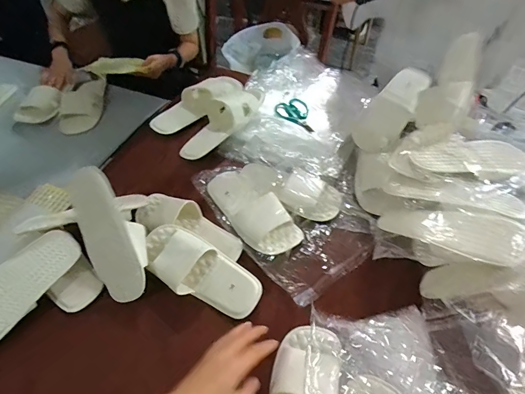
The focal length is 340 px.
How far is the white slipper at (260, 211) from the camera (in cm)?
68.7
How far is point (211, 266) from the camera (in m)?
0.567
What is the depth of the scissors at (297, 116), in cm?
90.4
